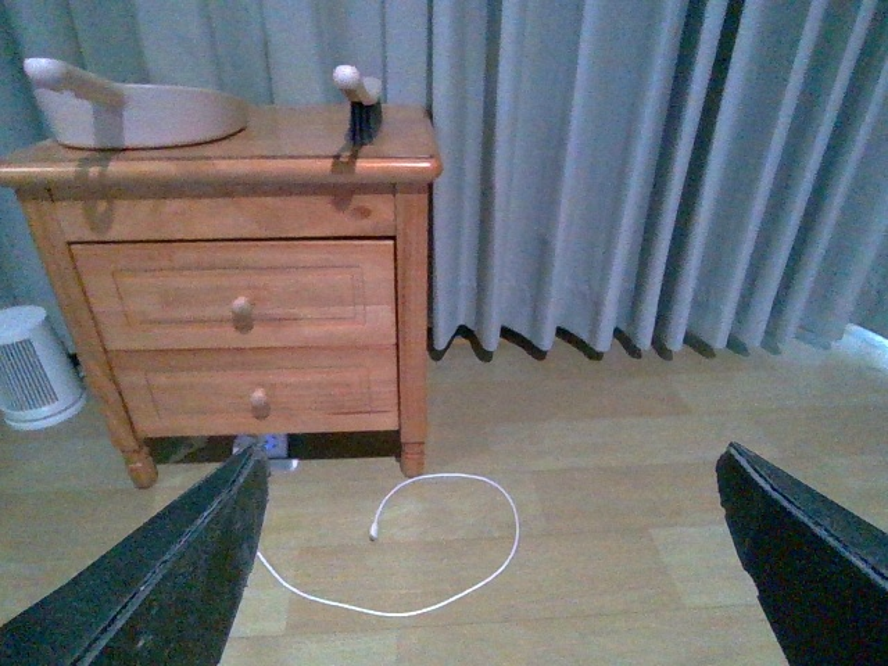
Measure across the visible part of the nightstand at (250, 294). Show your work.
Real span ≈ 44.9 cm
Opposite edges: (59, 302), (427, 287)
Apparent span = √((427 − 59)² + (302 − 287)²) = 368 px
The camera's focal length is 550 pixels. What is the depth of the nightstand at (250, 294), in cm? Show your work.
Depth = focal length × real span ÷ apparent span = 550 × 44.9 ÷ 368 = 67.1 cm
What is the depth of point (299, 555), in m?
0.760
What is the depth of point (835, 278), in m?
1.069
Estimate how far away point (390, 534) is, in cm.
79.3
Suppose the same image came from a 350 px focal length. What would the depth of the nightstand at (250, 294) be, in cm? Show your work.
Depth = focal length × real span ÷ apparent span = 350 × 44.9 ÷ 368 = 42.7 cm
